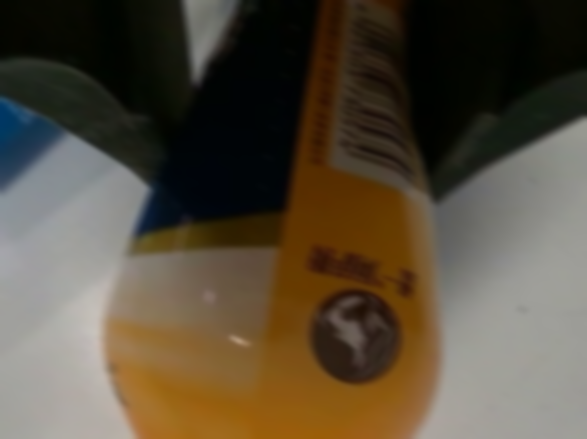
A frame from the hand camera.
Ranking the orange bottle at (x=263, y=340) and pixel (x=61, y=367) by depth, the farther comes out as pixel (x=61, y=367).
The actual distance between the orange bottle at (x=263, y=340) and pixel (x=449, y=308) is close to 83 mm.
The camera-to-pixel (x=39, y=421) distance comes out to 143 mm.
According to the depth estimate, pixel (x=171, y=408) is 84 mm from the camera.
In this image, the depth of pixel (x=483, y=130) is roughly 93 mm.
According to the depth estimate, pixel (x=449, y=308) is 150 mm from the camera.
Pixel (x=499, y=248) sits 156 mm from the camera.
